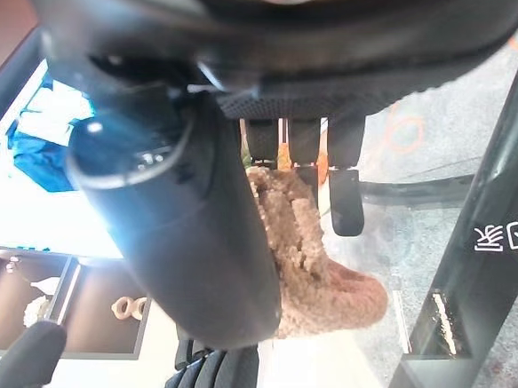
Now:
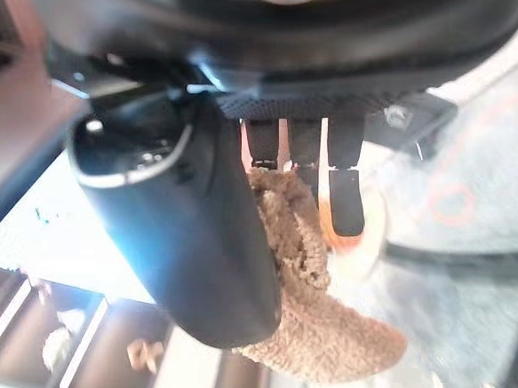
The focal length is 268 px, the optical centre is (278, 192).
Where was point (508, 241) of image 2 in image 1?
[456, 168]
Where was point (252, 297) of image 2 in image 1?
on the gripper
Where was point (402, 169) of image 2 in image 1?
hidden
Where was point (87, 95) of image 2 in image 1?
on the gripper
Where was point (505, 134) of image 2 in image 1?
hidden
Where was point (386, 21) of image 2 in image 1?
on the gripper
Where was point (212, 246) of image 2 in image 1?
on the gripper
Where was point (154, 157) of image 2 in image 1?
on the gripper
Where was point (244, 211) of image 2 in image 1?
on the gripper
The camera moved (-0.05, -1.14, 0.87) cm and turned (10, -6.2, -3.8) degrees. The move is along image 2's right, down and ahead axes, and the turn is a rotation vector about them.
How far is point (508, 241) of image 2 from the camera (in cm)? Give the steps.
Same point in image 1: (456, 168)
Lens distortion: small
Corrected for the turn = (456, 168) rotated by (-10, 6.2, 3.8) degrees = (502, 229)
Disparity in y = 229 - 241 = -12 px
Pixels from centre = 229 - 192 = 37 px
Depth = (focal length * move down - pixels from centre * move ahead) / disparity = (268 * (-1.14) - 37 * 0.87) / (-12) = (-305.52 - 32.19) / (-12) = -337.71 / (-12) = 28.1 cm
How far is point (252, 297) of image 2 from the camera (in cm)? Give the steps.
Same point in image 1: it moves with the camera, so can't triangulate
Estimated depth: about 8.4 cm
